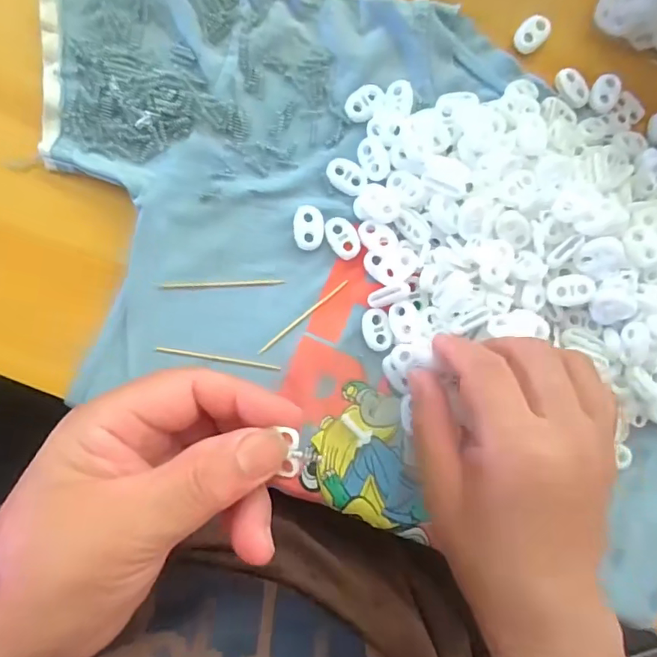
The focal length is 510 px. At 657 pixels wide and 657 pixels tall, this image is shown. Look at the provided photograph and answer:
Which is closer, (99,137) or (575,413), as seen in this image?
(575,413)

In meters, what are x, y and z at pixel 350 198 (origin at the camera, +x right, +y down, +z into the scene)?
(0.011, -0.068, 0.267)

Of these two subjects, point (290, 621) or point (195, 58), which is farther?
point (195, 58)

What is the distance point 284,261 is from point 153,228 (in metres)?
0.067

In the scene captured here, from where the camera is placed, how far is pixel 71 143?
24.6 centimetres

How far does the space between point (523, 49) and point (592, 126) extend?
2.27 inches

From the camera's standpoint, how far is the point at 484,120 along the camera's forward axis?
26.1 cm

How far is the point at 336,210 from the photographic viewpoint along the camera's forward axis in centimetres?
26.5

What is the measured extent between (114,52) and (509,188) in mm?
208

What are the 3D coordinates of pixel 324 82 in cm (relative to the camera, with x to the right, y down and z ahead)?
(-0.2, -12.9, 26.6)

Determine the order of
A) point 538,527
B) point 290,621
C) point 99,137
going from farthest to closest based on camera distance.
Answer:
point 99,137
point 290,621
point 538,527

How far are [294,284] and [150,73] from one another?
0.414ft

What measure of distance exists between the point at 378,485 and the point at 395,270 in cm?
11.2

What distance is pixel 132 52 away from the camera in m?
0.254

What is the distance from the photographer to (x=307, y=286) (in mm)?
264

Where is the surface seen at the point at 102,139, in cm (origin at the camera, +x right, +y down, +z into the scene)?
(-11.2, -9.3, 25.0)

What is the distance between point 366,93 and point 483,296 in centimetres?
12.1

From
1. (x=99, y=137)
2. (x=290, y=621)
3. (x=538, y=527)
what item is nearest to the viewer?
(x=538, y=527)

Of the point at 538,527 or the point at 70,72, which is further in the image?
the point at 70,72

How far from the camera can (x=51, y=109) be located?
24.5 cm

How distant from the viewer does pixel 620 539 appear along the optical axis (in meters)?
0.289

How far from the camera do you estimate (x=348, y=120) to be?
26.7cm

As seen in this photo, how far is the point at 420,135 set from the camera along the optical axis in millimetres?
261
